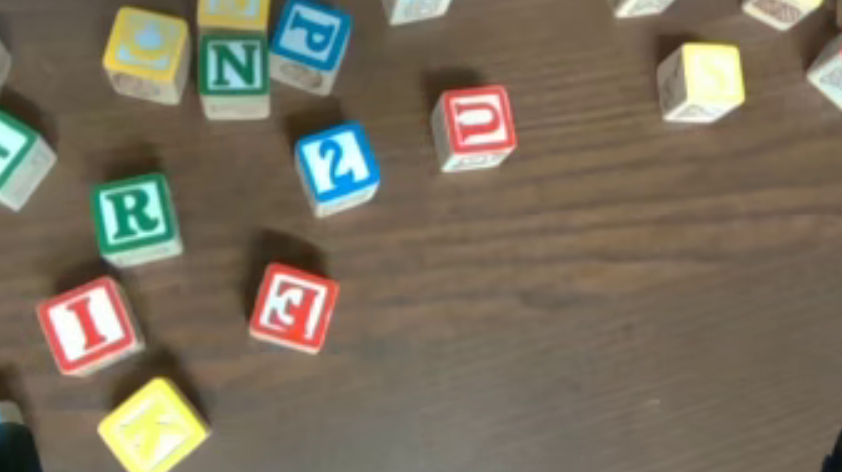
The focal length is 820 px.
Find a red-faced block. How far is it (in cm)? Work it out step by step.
Position in the image: (296, 305)
Endpoints: (259, 298), (331, 319)
Apparent span = sqrt((331 - 259)^2 + (319 - 298)^2) = 75 px
True span: about 3.0 cm
Depth = focal length * true span / apparent span = 820 * 3.0 / 75 = 32.8 cm
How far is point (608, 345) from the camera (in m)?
0.382
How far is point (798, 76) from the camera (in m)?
0.439
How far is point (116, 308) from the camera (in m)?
0.319
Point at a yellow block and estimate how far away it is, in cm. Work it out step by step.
Position in the image: (151, 433)
Endpoints: (120, 458), (185, 404)
Apparent span = sqrt((185 - 120)^2 + (458 - 404)^2) = 85 px
True span: about 3.1 cm
Depth = focal length * true span / apparent span = 820 * 3.1 / 85 = 29.9 cm
